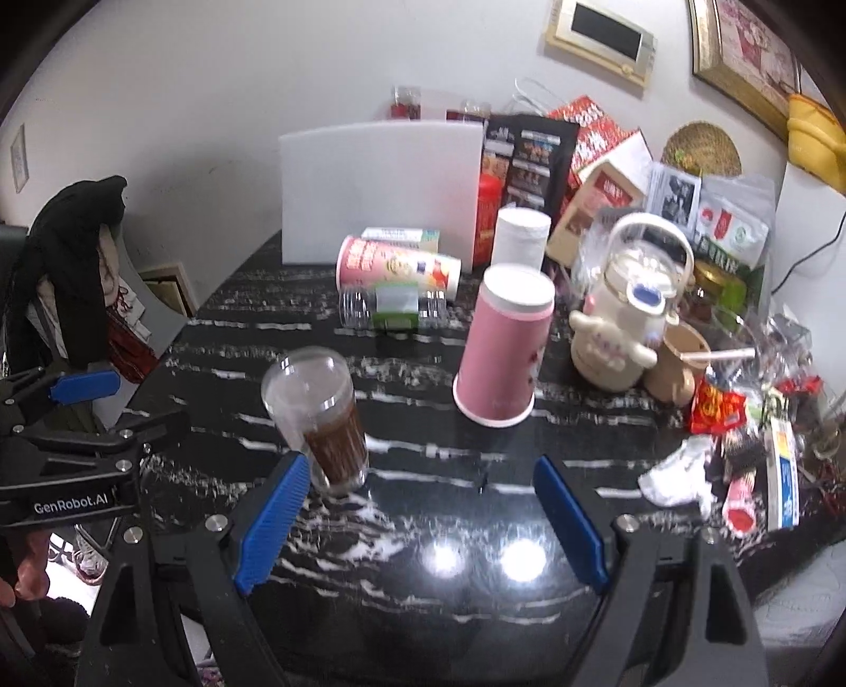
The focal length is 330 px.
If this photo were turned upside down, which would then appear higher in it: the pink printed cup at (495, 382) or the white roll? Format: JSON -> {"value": "the pink printed cup"}
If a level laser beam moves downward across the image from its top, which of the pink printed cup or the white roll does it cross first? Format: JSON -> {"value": "the white roll"}
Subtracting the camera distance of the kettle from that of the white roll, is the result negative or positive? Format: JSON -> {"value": "positive"}
